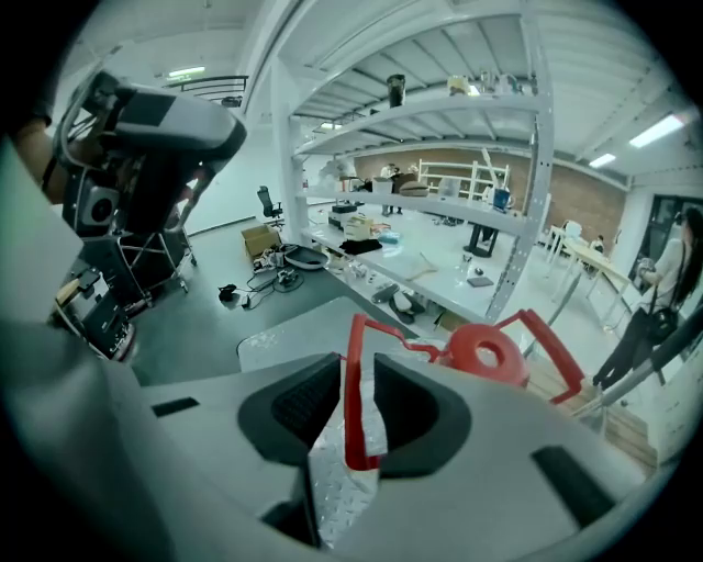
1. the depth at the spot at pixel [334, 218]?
about 1.87m
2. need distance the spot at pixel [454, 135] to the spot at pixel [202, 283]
about 2.70m
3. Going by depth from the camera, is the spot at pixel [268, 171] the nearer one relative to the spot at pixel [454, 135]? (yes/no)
no
